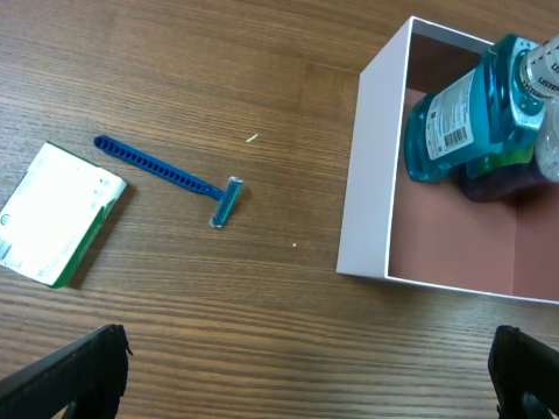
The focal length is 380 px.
Prompt: Which half of the picture (left or right) would you mask so that the part of the box @ x=521, y=249 stays visible?
Response: Left

Prompt: Would it be wrong to say the gripper is to the right of the teal bottle @ x=474, y=121 in the wrist camera image?
Response: Yes

